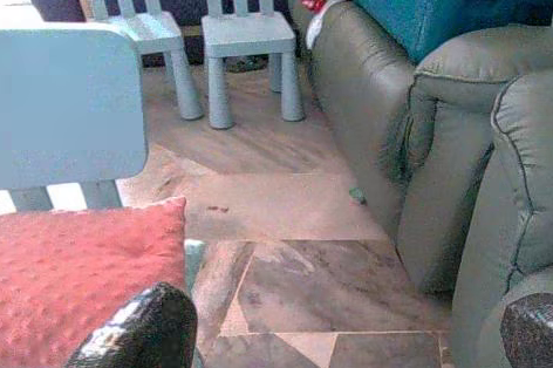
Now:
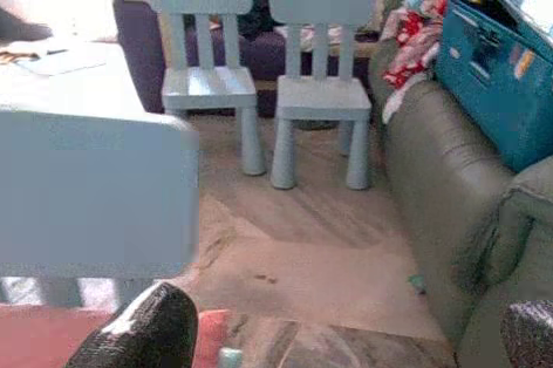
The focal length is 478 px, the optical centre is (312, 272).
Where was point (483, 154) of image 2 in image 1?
[394, 56]
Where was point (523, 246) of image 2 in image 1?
[432, 127]
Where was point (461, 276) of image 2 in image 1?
[387, 168]
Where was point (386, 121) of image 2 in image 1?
[309, 46]
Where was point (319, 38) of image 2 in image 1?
out of view
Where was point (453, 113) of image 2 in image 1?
[367, 26]
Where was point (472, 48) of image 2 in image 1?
out of view
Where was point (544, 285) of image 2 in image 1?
[451, 155]
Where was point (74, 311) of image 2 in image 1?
[50, 209]
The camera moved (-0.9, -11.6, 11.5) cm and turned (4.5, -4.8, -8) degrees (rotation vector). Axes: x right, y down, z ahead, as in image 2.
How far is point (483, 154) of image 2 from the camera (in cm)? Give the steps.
Match in image 1: (394, 56)
Lens distortion: small
With the camera's turn undone = (394, 56) rotated by (-4.5, 4.8, 8) degrees = (459, 112)
Shift in y = 112 − 154 = -42 px
Pixels from centre = 112 − 272 = -160 px
Depth = (focal length × move down − pixels from centre × move ahead) / shift = (478 × (-11.6) − (-160) × 11.5) / (-42) = (-5544.8 − (-1840)) / (-42) = -3704.8 / (-42) = 88.2 cm
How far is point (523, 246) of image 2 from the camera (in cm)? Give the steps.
Match in image 1: (432, 127)
Lens distortion: small
With the camera's turn undone = (432, 127) rotated by (-4.5, 4.8, 8) degrees = (489, 185)
Shift in y = 185 − 246 = -61 px
Pixels from centre = 185 − 272 = -87 px
Depth = (focal length × move down − pixels from centre × move ahead) / shift = (478 × (-11.6) − (-87) × 11.5) / (-61) = (-5544.8 − (-1000.5)) / (-61) = -4544.3 / (-61) = 74.5 cm
